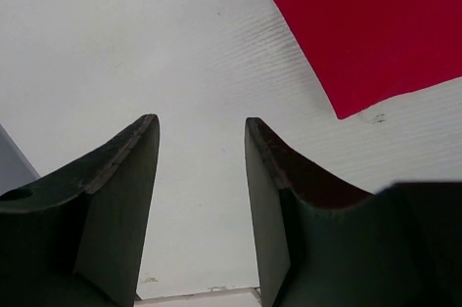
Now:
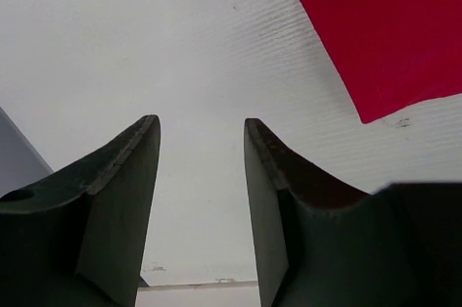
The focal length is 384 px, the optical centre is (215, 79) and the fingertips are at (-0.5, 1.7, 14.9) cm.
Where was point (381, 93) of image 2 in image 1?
[355, 89]
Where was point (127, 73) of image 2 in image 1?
[120, 80]
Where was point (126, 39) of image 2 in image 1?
[118, 47]
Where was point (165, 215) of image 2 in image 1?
[158, 223]
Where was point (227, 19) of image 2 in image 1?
[212, 24]
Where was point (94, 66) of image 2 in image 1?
[88, 75]
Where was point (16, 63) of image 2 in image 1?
[12, 73]
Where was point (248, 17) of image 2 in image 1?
[231, 22]
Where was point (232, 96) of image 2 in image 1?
[220, 99]
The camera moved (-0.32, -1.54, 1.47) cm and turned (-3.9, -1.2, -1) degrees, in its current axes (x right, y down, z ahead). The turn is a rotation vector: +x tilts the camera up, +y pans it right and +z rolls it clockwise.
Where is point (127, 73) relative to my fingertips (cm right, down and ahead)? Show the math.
Match in image 1: (120, 80)
Lens distortion: small
Corrected for the turn = (120, 80) rotated by (3.9, 1.2, 1) degrees = (129, 52)
Shift in y = 52 − 73 = -21 px
Pixels from centre = 52 − 79 = -27 px
Depth = (focal length × move down − pixels from centre × move ahead) ÷ shift = (384 × (-1.54) − (-27) × 1.47) ÷ (-21) = (-591.36 − (-39.69)) ÷ (-21) = -551.67 ÷ (-21) = 26.3 cm
Right of the camera = (x − centre x) × depth ÷ focal length = (127 − 215) × 26.3 ÷ 384 = -6.0 cm
Down from the camera = (y − centre y) × depth ÷ focal length = (73 − 79) × 26.3 ÷ 384 = -0.4 cm
Offset = (right, down, depth) − fingertips = (-6.0, -0.4, 26.3) − (-0.5, 1.7, 14.9) = (-5.5, -2.1, 11.4) cm
Would closing now pinch that exact spot? no
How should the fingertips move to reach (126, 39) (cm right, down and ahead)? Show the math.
Match in image 1: (118, 47)
Lens distortion: small
Corrected for the turn = (118, 47) rotated by (3.9, 1.2, 1) degrees = (127, 19)
Shift in y = 19 − 39 = -20 px
Pixels from centre = 19 − 79 = -60 px
Depth = (focal length × move down − pixels from centre × move ahead) ÷ shift = (384 × (-1.54) − (-60) × 1.47) ÷ (-20) = (-591.36 − (-88.2)) ÷ (-20) = -503.16 ÷ (-20) = 25.2 cm
Right of the camera = (x − centre x) × depth ÷ focal length = (126 − 215) × 25.2 ÷ 384 = -5.8 cm
Down from the camera = (y − centre y) × depth ÷ focal length = (39 − 79) × 25.2 ÷ 384 = -2.6 cm
Offset = (right, down, depth) − fingertips = (-5.8, -2.6, 25.2) − (-0.5, 1.7, 14.9) = (-5.3, -4.3, 10.3) cm
Would closing now pinch that exact spot? no
